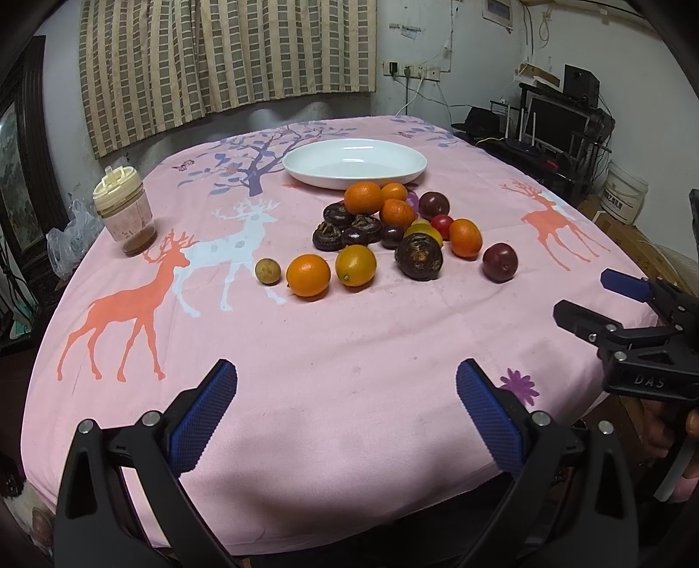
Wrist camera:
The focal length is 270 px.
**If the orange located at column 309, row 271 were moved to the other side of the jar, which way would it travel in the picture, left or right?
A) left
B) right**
A

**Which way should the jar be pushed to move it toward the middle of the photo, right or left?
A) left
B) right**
B

